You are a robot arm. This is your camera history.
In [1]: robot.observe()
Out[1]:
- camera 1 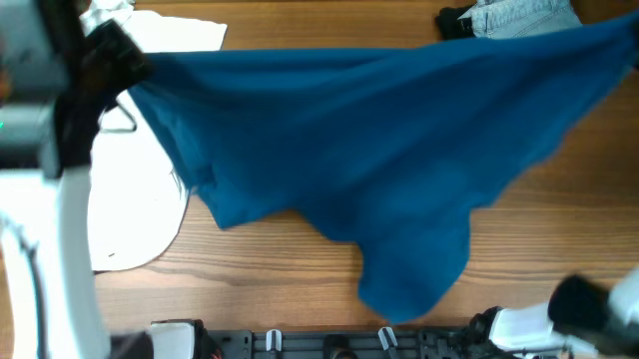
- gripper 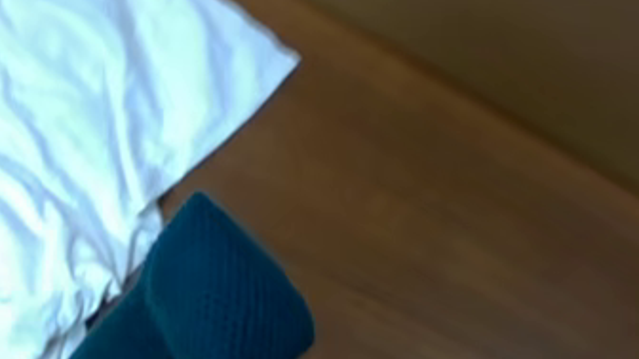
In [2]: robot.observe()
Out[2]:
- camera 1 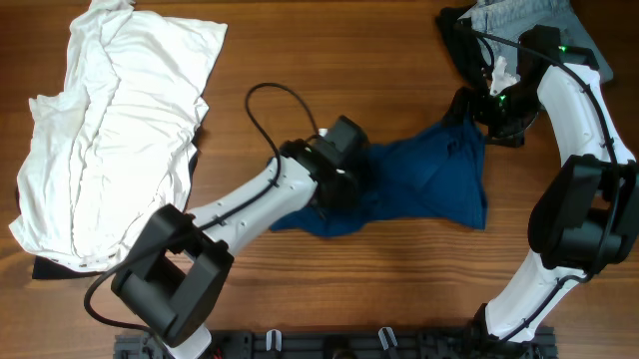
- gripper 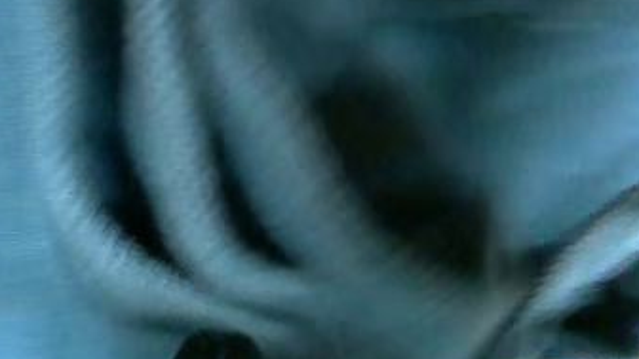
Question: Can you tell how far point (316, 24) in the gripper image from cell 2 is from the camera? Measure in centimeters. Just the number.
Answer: 12.2

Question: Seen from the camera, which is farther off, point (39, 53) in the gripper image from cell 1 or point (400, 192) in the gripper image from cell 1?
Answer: point (400, 192) in the gripper image from cell 1

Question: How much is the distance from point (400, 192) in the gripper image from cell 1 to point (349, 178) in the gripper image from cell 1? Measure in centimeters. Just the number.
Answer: 5.1

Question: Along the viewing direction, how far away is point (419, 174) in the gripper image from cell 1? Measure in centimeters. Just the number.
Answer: 58.7

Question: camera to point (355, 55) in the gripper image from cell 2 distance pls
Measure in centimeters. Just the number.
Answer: 12.7

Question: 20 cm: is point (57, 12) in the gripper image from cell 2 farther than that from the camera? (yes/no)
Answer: no

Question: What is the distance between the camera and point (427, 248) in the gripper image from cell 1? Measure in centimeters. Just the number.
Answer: 56.8

